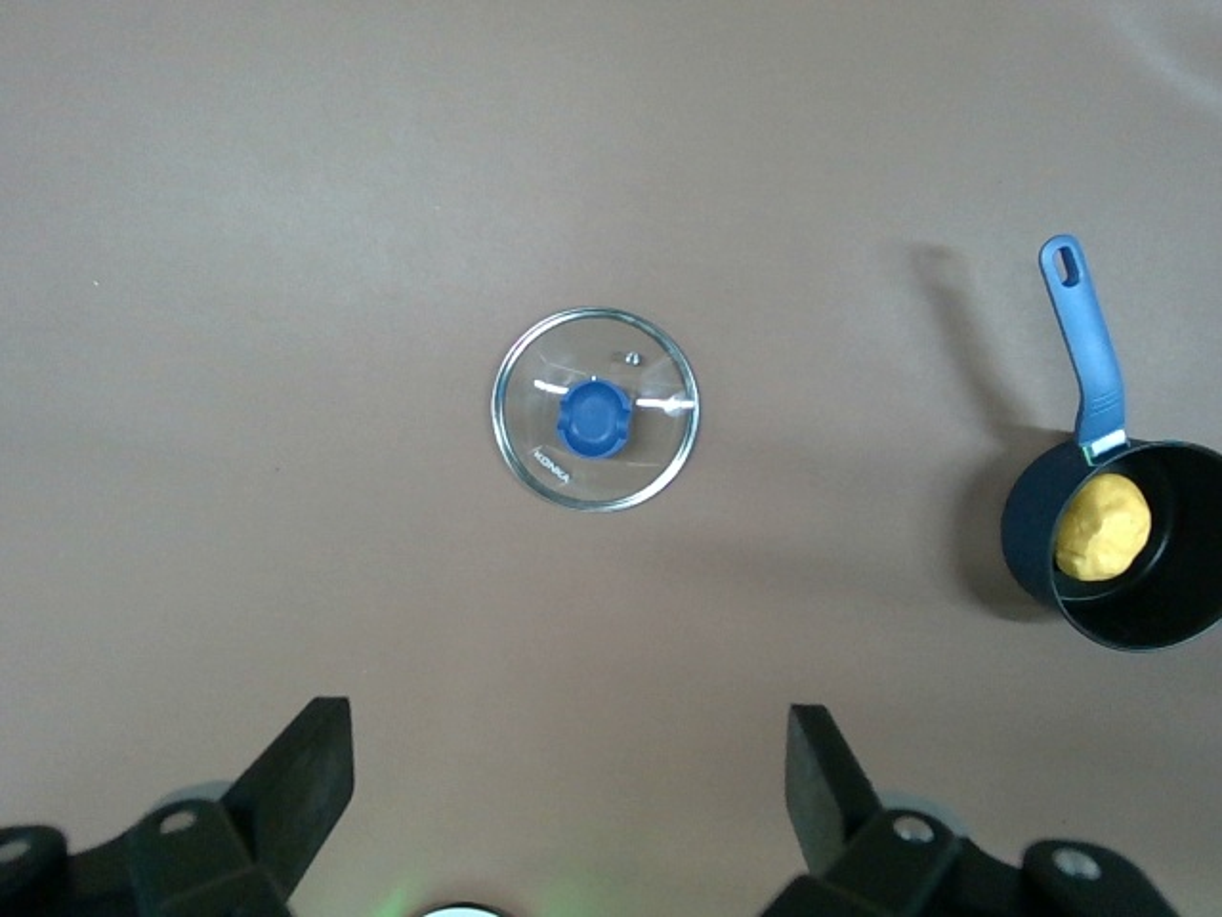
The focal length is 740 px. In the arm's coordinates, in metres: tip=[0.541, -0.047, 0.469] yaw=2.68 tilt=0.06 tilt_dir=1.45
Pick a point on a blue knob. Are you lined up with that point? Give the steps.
Blue knob: pixel (596, 409)
Spot straight below the gripper: (594, 459)
Gap right in the image ≈ 0.004 m
Gap up in the image ≈ 0.047 m
Image right, in the arm's axes = (cos(yaw), sin(yaw)) = (cos(2.68), sin(2.68)) = (-0.895, 0.445)
Image up, in the arm's axes = (-sin(yaw), cos(yaw)) = (-0.445, -0.895)
Move = gap right × image right + gap up × image up = 0.004 × (-0.895, 0.445) + 0.047 × (-0.445, -0.895) = (-0.024, -0.040) m
Target = tip + move = (0.541, -0.047) + (-0.024, -0.040) = (0.517, -0.087) m
Distance to move = √((-0.024)² + (-0.040)²) = 0.047 m
Lined up (within 0.02 m)? 0.047 ≥ 0.02, so no
